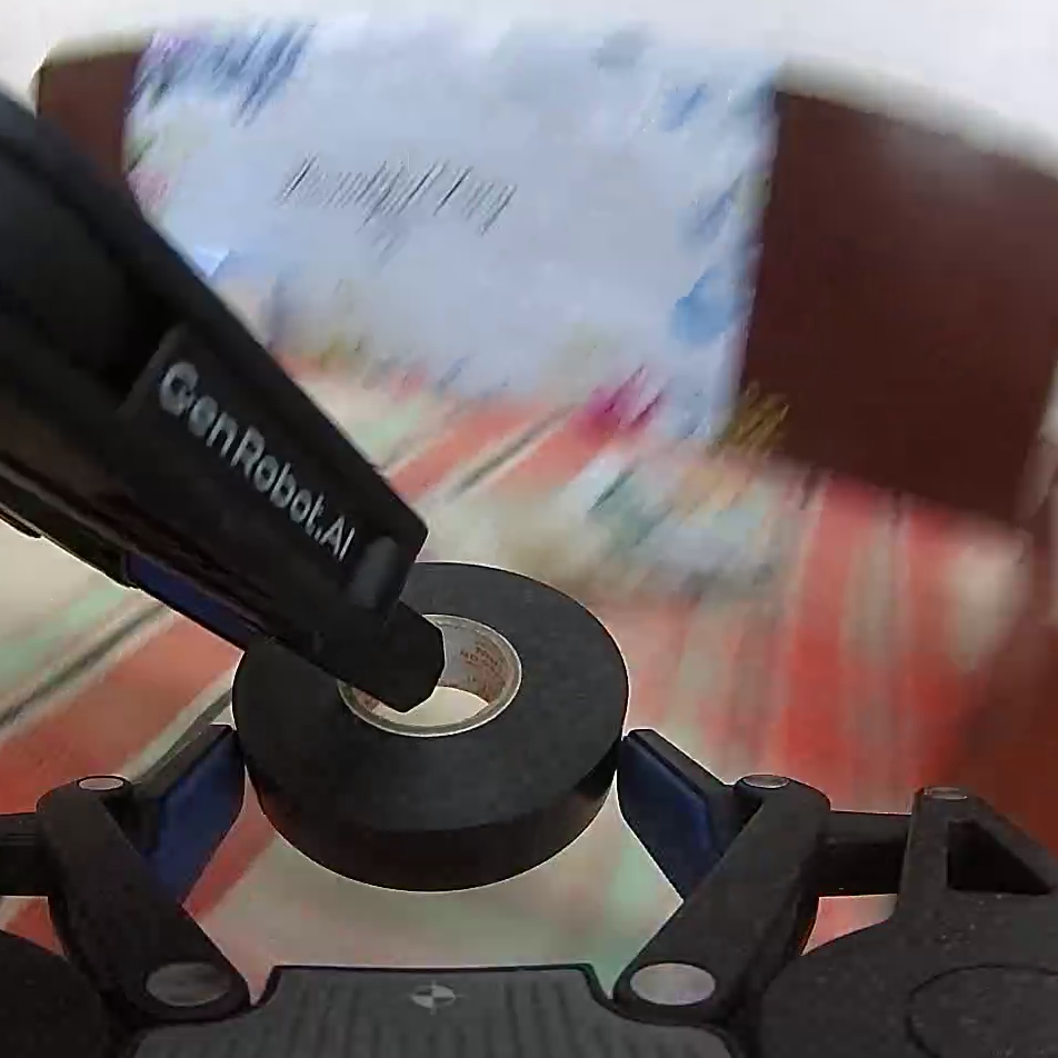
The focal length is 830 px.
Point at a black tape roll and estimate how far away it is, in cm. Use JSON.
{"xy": [431, 742], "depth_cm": 12.3}
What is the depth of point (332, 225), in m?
0.555
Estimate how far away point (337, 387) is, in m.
0.506
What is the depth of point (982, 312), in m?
0.400
